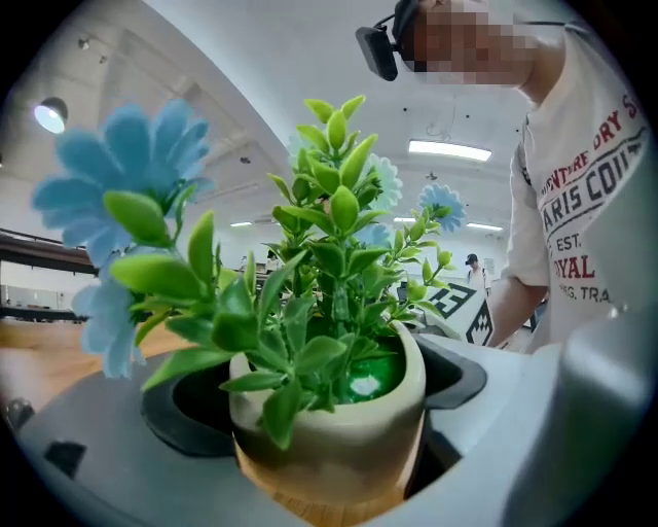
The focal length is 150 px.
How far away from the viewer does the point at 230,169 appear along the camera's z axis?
3.041 meters

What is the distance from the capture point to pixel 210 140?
2.154 metres

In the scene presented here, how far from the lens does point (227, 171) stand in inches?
121.88

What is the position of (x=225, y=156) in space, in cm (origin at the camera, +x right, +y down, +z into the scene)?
(-216.4, -233.8, 264.2)

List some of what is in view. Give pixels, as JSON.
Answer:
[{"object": "cream pot", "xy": [334, 437]}]

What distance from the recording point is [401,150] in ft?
6.741

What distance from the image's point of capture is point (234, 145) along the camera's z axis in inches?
93.41

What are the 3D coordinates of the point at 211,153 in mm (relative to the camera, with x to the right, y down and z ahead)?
(-2474, -2402, 2498)

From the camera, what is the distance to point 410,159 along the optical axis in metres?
2.163

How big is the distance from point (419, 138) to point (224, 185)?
464.4 centimetres

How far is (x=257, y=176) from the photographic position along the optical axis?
333.3 cm

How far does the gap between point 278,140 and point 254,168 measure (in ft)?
8.437

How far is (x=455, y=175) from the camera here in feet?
7.046
